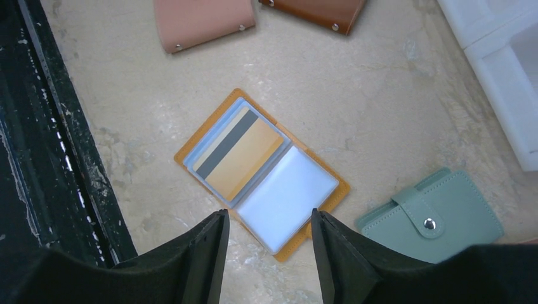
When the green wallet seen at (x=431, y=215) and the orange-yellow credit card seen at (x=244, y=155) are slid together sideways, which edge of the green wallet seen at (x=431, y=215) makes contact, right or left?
left

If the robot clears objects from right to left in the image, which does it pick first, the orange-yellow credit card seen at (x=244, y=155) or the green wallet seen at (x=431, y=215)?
the green wallet

